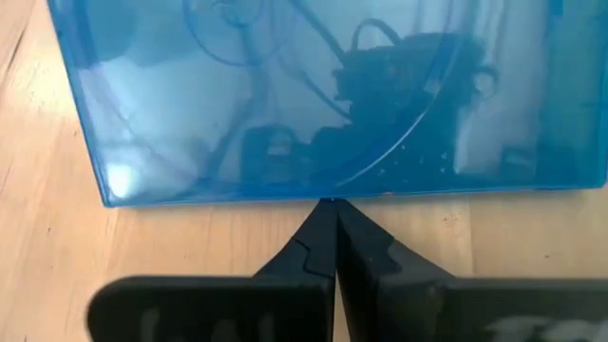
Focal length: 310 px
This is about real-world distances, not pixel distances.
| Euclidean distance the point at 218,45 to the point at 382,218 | 7.7 centimeters. |
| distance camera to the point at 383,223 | 9.2 centimeters. |
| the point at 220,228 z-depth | 10.2 centimeters. |
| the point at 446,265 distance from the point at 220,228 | 7.0 centimeters. |
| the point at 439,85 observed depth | 9.1 centimeters. |
